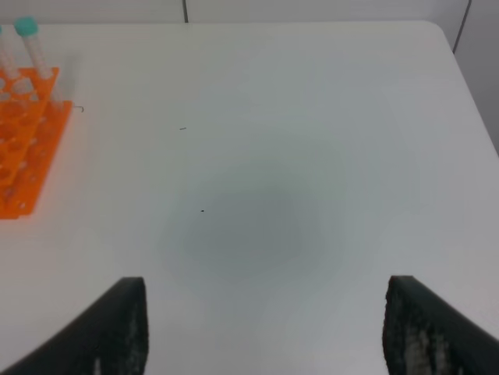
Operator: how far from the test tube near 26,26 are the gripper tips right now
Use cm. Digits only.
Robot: 43.9
